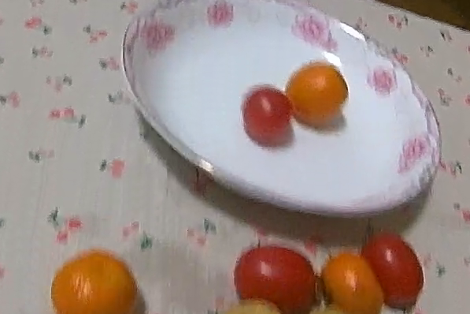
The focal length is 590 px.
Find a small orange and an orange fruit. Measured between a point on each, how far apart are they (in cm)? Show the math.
Small orange: at (316, 92), depth: about 31.9 cm
Orange fruit: at (352, 285), depth: about 25.0 cm
Offset in the image plane: about 9.9 cm
Depth offset = 31.9 - 25.0 = 6.9 cm
Distance = sqrt(offset in the image plane^2 + depth offset^2) = sqrt(9.9^2 + 6.9^2) = 12.1 cm
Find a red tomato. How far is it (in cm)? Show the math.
Location: (268, 114)
Opposite edges: (267, 85), (267, 147)
Span in the image = 147 - 85 = 62 px
Actual span: about 3.3 cm
Depth = focal length * actual span / span in the image = 590 * 3.3 / 62 = 31.4 cm
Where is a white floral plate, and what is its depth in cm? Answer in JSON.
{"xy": [169, 51], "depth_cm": 34.3}
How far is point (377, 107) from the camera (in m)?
0.356
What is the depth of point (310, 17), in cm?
37.8
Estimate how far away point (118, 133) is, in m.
0.312
